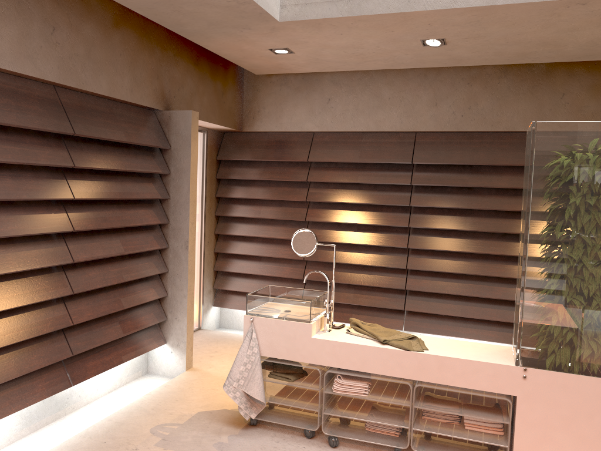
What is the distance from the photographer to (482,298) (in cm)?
457

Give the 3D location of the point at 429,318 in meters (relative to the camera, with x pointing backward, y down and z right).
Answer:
(-4.71, 0.84, 1.17)

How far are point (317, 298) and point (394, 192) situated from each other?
2009 mm

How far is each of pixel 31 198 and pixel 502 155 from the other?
3568mm

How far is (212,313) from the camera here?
541cm

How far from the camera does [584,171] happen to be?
244 centimetres

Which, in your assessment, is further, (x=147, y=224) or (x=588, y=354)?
(x=147, y=224)

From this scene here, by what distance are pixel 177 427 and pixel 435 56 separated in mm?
3201

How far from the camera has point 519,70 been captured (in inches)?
172

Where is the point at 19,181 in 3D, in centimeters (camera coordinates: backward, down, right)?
(-277, -24, -150)

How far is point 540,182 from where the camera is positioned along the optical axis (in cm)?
250

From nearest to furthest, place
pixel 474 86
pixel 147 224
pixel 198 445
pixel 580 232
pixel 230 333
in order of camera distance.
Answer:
pixel 580 232, pixel 198 445, pixel 147 224, pixel 474 86, pixel 230 333

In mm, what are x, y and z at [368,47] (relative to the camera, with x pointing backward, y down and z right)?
(-3825, -1309, 503)

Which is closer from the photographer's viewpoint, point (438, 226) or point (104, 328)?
point (104, 328)

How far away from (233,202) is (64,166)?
2427 millimetres

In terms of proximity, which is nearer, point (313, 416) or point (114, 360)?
point (313, 416)

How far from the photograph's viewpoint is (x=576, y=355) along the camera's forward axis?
2.49 metres

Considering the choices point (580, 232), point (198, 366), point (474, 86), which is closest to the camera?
point (580, 232)

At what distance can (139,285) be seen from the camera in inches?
150

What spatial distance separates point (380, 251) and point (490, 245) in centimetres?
96

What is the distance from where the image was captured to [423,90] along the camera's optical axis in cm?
463

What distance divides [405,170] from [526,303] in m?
2.34

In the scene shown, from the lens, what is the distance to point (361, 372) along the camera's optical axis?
2.91 meters
